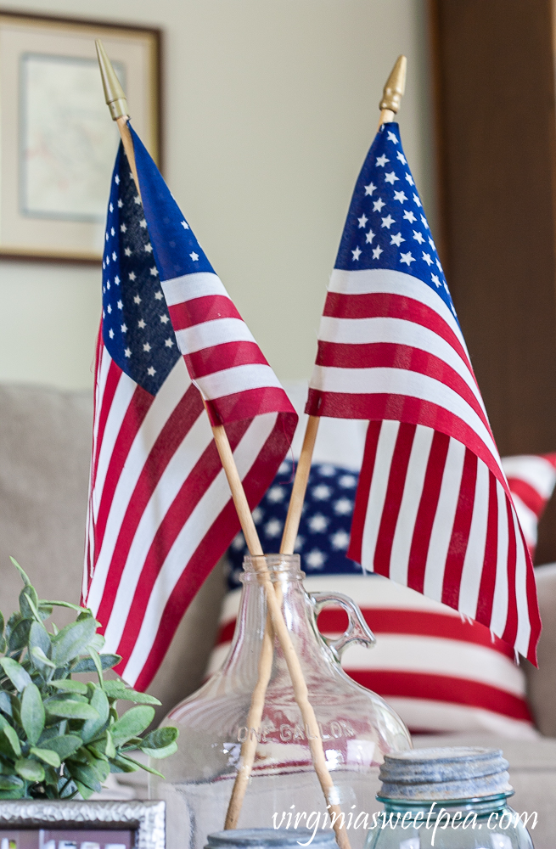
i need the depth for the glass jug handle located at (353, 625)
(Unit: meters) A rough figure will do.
0.90m
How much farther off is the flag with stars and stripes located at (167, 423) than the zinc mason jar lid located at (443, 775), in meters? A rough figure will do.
0.37m
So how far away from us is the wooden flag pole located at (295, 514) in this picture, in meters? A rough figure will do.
0.94m
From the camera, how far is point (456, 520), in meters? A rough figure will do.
1.06m
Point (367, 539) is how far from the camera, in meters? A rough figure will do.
1.08m
